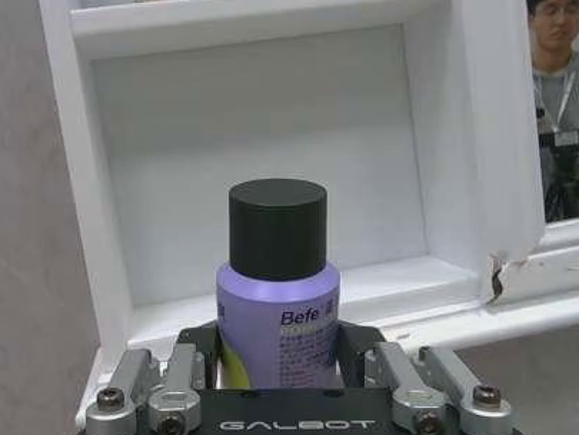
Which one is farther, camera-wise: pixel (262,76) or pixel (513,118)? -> pixel (262,76)
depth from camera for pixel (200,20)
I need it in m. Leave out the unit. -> 0.350
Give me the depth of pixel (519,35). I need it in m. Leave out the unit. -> 0.387
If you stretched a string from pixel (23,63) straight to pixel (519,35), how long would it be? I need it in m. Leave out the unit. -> 0.362
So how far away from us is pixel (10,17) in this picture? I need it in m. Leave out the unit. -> 0.413
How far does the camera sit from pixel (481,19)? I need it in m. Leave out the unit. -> 0.380
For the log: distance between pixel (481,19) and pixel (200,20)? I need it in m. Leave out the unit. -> 0.185
